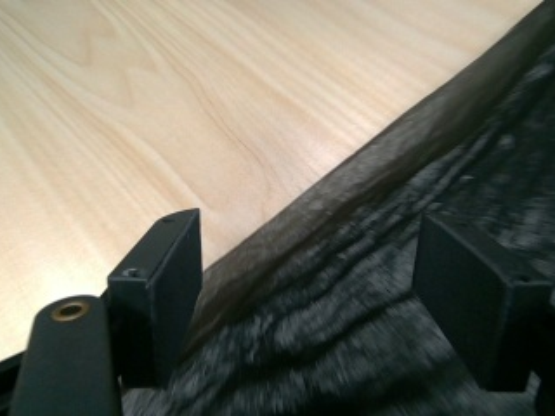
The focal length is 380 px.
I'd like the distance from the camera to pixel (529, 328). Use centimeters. 7 cm.
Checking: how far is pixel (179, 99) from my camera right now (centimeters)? 18 cm.
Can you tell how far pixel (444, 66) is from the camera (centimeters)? 18 cm.
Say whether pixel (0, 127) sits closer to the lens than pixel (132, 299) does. No.
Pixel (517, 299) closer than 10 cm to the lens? Yes.
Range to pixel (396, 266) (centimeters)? 13 cm.
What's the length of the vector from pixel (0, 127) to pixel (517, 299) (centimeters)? 21 cm.
